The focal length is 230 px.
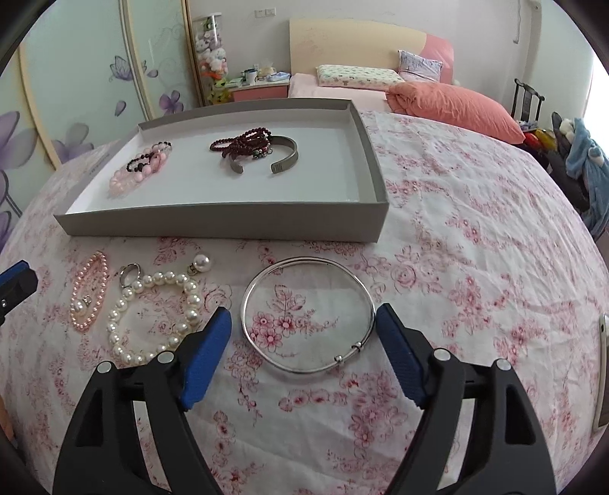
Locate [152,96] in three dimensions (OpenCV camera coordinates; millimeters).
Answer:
(-1015, -1013, 1083)

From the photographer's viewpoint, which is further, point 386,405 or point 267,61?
point 267,61

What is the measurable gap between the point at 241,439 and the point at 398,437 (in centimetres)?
7.5

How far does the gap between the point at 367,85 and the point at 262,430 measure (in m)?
1.794

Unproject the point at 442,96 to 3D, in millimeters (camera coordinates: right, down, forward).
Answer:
(628, -684, 769)

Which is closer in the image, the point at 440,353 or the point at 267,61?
the point at 440,353

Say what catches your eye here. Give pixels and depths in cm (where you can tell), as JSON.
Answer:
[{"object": "tabletop", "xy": [476, 213], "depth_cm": 16.8}, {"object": "pink pearl bracelet", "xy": [90, 289]}, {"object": "white pearl bracelet", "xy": [152, 316]}, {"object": "thin silver bangle", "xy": [308, 316]}, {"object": "shallow grey tray", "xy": [213, 223], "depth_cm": 14.0}, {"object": "dark red bead strand", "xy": [244, 143]}]

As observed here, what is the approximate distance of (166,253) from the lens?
149 millimetres

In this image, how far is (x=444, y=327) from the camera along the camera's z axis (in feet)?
0.368

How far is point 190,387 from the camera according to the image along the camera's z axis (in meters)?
0.062

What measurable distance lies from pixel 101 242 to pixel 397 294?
247 millimetres

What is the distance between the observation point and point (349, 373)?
102mm

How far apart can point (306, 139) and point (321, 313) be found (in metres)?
0.191

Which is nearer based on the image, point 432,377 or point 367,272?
point 432,377

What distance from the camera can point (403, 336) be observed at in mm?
83

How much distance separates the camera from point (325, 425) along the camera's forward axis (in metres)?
0.086

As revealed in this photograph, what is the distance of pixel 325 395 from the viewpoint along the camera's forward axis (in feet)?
0.314

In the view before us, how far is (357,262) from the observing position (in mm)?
142
